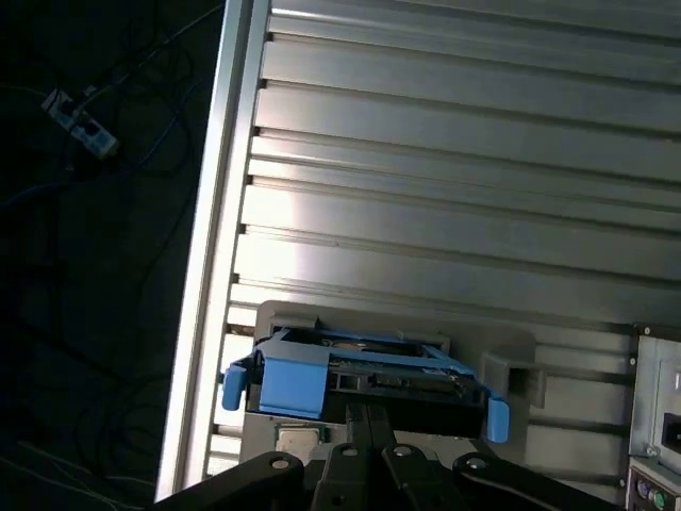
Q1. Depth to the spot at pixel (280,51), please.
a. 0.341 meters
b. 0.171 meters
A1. a. 0.341 meters

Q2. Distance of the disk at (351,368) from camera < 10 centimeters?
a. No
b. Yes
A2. a. No

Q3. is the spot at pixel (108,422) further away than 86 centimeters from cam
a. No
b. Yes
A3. b. Yes

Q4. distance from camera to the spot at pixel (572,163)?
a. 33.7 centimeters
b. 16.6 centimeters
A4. a. 33.7 centimeters

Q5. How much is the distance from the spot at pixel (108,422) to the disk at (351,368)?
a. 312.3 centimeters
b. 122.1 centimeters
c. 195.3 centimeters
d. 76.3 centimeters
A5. b. 122.1 centimeters

